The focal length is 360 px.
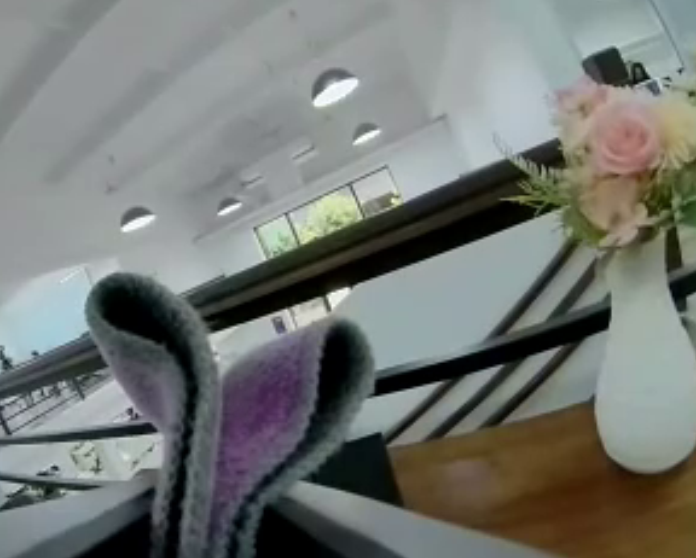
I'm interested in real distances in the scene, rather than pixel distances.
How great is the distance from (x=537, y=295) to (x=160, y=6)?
422.6 cm

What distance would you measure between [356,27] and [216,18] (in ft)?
6.510

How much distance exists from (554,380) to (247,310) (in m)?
2.183

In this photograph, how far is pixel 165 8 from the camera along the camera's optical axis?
3.131m

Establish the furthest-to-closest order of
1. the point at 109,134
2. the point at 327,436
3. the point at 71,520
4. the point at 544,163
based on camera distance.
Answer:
1. the point at 109,134
2. the point at 544,163
3. the point at 327,436
4. the point at 71,520

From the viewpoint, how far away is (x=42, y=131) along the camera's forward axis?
139.94 inches

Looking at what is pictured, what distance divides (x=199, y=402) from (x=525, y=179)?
532mm

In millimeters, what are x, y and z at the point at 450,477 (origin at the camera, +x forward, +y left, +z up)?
(445, -140, -241)

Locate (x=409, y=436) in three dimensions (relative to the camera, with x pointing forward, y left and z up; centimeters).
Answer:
(213.0, -39.2, -90.0)

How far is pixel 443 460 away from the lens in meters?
0.479

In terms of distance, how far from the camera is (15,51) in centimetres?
234.3

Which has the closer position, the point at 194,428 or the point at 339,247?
the point at 194,428

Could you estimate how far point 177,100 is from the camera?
4.563 meters

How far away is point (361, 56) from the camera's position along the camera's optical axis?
203.63 inches

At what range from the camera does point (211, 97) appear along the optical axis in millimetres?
4849

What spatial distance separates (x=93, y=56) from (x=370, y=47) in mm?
3764

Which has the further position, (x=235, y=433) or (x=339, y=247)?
(x=339, y=247)

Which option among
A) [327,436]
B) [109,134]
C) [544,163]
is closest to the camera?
[327,436]

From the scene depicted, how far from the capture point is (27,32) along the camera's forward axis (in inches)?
89.42

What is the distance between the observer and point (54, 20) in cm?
238.6

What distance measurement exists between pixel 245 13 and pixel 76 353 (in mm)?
4559

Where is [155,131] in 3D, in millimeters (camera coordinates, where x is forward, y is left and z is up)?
(4931, 2801, 2358)
